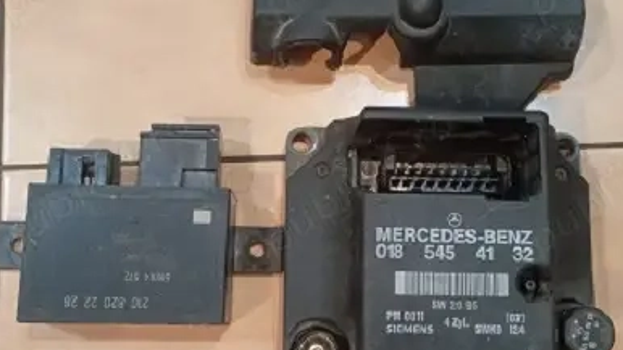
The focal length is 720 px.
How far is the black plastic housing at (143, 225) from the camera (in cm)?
32.1
